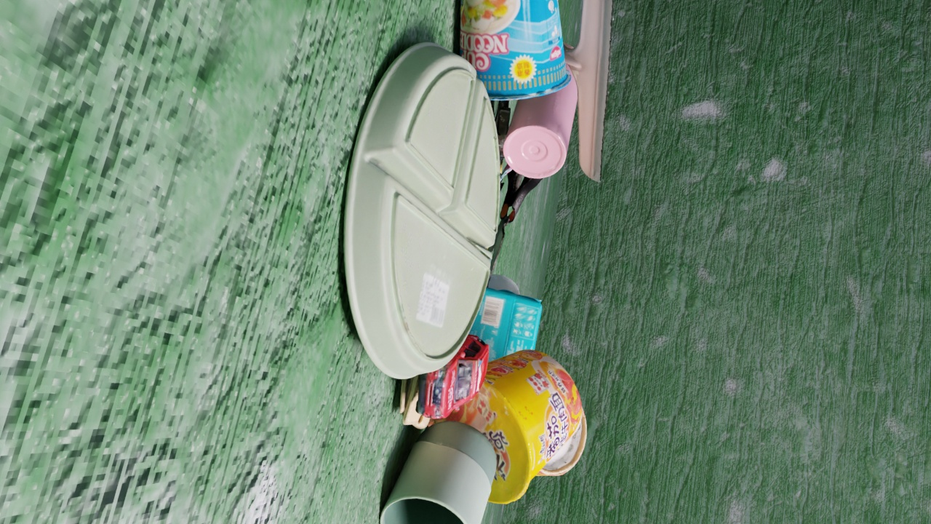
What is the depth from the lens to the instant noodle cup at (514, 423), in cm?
68.7
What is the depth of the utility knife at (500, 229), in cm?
89.5
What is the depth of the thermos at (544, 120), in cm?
75.0
